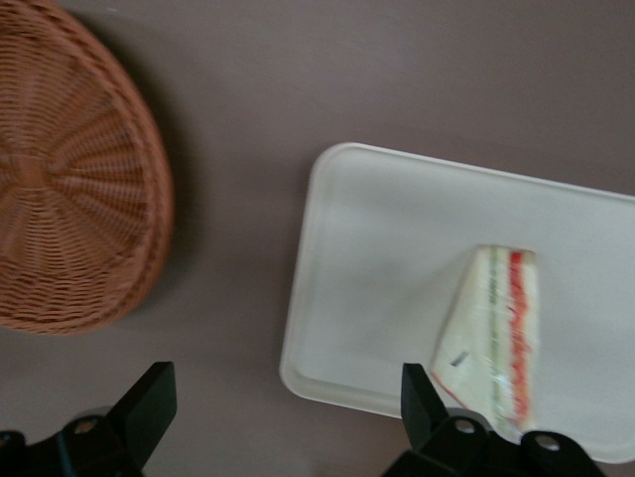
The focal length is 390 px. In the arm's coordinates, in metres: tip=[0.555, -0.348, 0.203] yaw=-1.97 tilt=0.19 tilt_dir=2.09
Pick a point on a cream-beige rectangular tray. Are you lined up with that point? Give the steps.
Cream-beige rectangular tray: at (395, 221)
Going straight down, the gripper lands at: (329, 234)
Offset right in the image ~ 0.059 m
Offset up in the image ~ 0.013 m
Image right, in the arm's axes = (cos(yaw), sin(yaw)) = (cos(-1.97), sin(-1.97)) = (-0.389, -0.921)
Image up, in the arm's axes = (-sin(yaw), cos(yaw)) = (0.921, -0.389)
Move = offset right * image right + offset up * image up = 0.059 * (-0.389, -0.921) + 0.013 * (0.921, -0.389) = (-0.011, -0.059) m
Target = tip + move = (0.555, -0.348) + (-0.011, -0.059) = (0.544, -0.407) m
Distance to move = sqrt((-0.011)**2 + (-0.059)**2) = 0.060 m
Lined up (within 0.02 m)? 0.060 >= 0.02, so no
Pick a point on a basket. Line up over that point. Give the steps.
Basket: at (86, 211)
Going straight down, the gripper lands at: (329, 234)
Offset right in the image ~ -0.224 m
Offset up in the image ~ 0.022 m
Image right, in the arm's axes = (cos(yaw), sin(yaw)) = (cos(-1.97), sin(-1.97)) = (-0.389, -0.921)
Image up, in the arm's axes = (-sin(yaw), cos(yaw)) = (0.921, -0.389)
Move = offset right * image right + offset up * image up = -0.224 * (-0.389, -0.921) + 0.022 * (0.921, -0.389) = (0.107, 0.198) m
Target = tip + move = (0.555, -0.348) + (0.107, 0.198) = (0.662, -0.150) m
Distance to move = sqrt(0.107**2 + 0.198**2) = 0.225 m
Lined up already (within 0.02 m)? 0.225 >= 0.02, so no
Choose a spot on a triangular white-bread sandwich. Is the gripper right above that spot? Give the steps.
Triangular white-bread sandwich: at (486, 355)
Going straight down, the gripper lands at: (329, 234)
Offset right in the image ~ 0.147 m
Offset up in the image ~ -0.113 m
Image right, in the arm's axes = (cos(yaw), sin(yaw)) = (cos(-1.97), sin(-1.97)) = (-0.389, -0.921)
Image up, in the arm's axes = (-sin(yaw), cos(yaw)) = (0.921, -0.389)
Move = offset right * image right + offset up * image up = 0.147 * (-0.389, -0.921) + (-0.113) * (0.921, -0.389) = (-0.161, -0.091) m
Target = tip + move = (0.555, -0.348) + (-0.161, -0.091) = (0.394, -0.439) m
Distance to move = sqrt((-0.161)**2 + (-0.091)**2) = 0.185 m
Lined up (within 0.02 m)? 0.185 >= 0.02, so no
